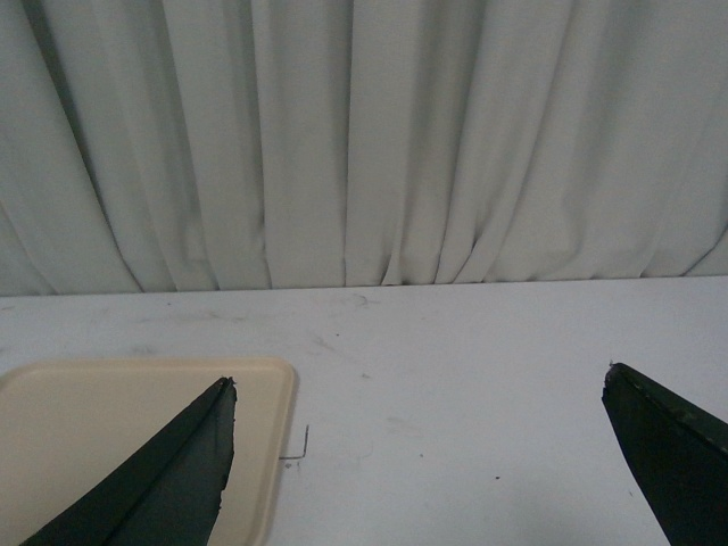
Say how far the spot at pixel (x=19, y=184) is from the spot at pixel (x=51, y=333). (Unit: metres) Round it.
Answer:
Approximately 0.18 metres.
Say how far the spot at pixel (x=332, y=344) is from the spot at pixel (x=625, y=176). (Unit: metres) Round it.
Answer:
Approximately 0.41 metres.
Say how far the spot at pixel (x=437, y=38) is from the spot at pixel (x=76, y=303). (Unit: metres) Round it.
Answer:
Approximately 0.57 metres.
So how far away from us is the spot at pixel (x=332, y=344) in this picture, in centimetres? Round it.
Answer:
I'd estimate 54 centimetres.
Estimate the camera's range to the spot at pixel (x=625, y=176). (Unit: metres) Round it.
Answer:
It's roughly 0.54 metres from the lens.
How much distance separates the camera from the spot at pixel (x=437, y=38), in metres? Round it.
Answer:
The spot at pixel (x=437, y=38) sits about 0.46 metres away.
